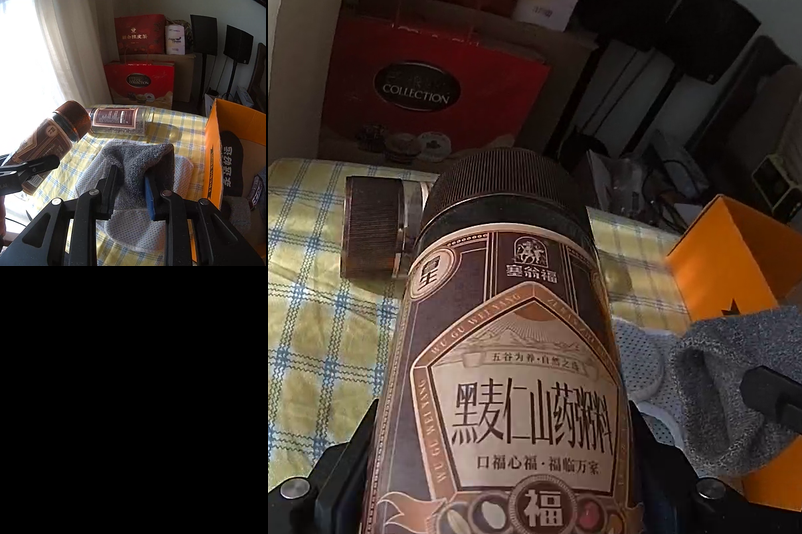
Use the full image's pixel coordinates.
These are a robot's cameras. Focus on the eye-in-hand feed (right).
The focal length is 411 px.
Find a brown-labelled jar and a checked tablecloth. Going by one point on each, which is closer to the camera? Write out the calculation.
Brown-labelled jar: at (512, 407), depth ≈ 7.4 cm
Checked tablecloth: at (287, 353), depth ≈ 21.1 cm
Compare the depths: 7.4 < 21.1
Closer to the camera: brown-labelled jar
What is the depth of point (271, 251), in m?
0.247
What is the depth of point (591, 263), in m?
0.110
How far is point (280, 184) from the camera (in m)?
0.285
